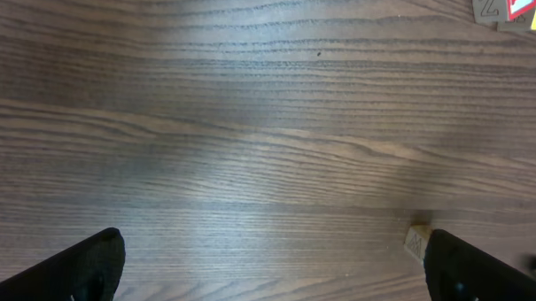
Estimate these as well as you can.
how far forward must the claw go to be level with the block @ <420, 231>
[cm] 17.2 cm more.
What left-right shift would put the TCP in line with the block @ <420, 231>? [cm] About 16.7 cm right, I think.
